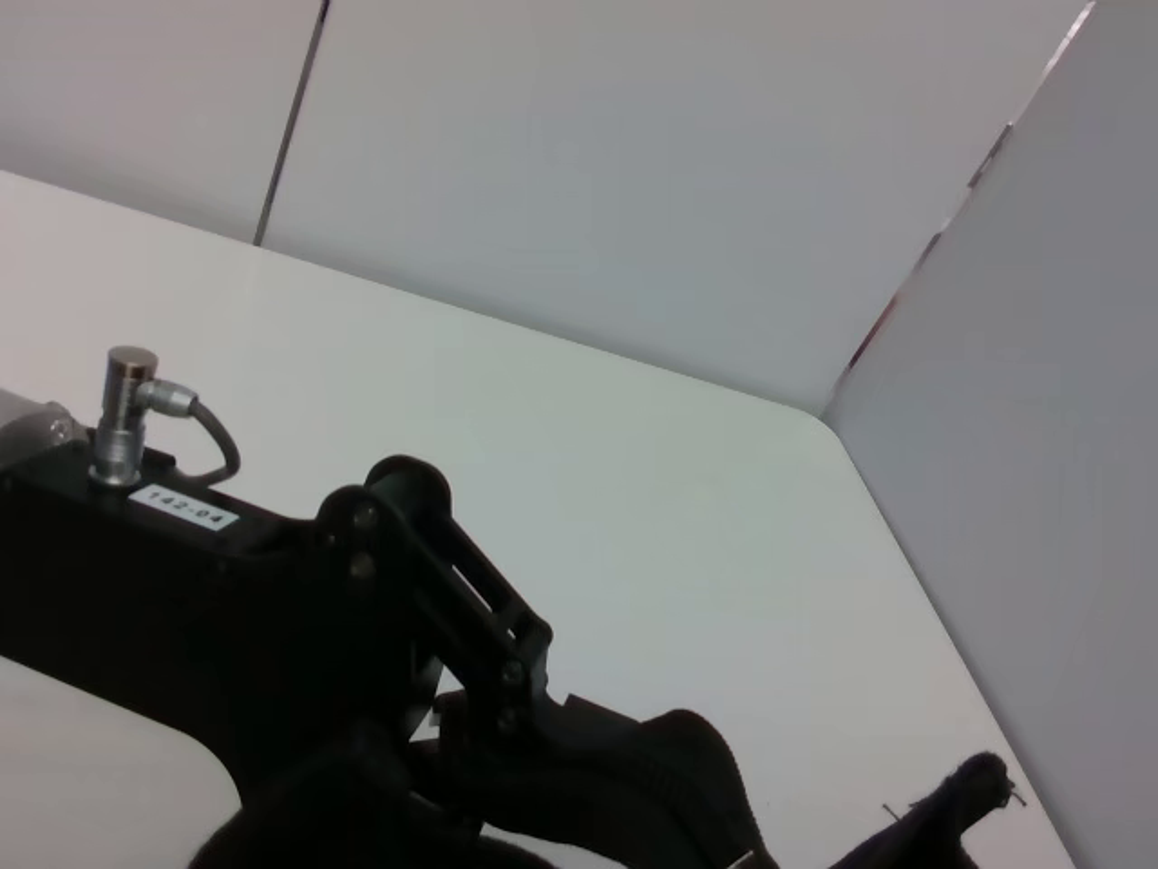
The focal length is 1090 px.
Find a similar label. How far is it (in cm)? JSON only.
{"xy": [190, 511], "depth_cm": 23.9}
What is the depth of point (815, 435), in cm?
76.2
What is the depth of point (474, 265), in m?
0.68
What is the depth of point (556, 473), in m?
0.59
